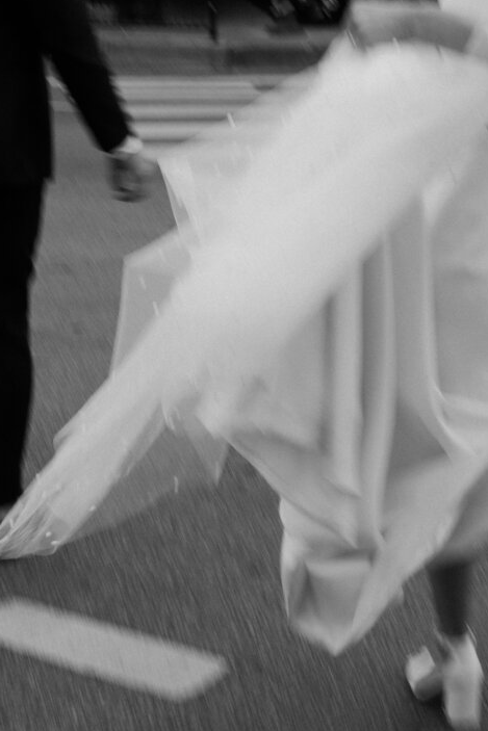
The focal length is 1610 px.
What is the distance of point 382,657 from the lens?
3.59m

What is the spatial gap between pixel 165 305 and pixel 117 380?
175mm

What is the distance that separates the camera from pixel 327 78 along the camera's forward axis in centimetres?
266

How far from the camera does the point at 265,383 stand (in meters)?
2.53

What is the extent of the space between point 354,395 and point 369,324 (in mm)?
116

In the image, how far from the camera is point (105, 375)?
5.77 meters

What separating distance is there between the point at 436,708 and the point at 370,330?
3.67ft

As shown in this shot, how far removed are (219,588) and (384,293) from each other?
161cm

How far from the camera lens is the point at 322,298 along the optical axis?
246cm

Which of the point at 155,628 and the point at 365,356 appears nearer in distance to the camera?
the point at 365,356

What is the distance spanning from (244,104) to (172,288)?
11129 mm

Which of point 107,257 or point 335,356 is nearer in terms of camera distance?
point 335,356

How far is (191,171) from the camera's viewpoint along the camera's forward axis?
109 inches

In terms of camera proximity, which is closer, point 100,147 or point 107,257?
point 100,147

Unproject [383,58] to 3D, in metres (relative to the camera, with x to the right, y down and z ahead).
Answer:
(0.22, -0.48, 2.55)

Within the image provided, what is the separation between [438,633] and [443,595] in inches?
4.6

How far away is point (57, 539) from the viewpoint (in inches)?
119

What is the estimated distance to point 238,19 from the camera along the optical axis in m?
20.3

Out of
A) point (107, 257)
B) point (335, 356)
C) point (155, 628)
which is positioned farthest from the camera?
point (107, 257)

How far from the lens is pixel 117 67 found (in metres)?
16.6

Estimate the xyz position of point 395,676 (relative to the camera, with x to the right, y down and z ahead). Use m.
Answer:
(0.33, 0.68, 3.50)

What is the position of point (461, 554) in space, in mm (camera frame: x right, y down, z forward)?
(389, 339, 2870)

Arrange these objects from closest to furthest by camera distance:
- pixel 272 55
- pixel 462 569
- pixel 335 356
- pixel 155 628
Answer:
pixel 335 356 < pixel 462 569 < pixel 155 628 < pixel 272 55
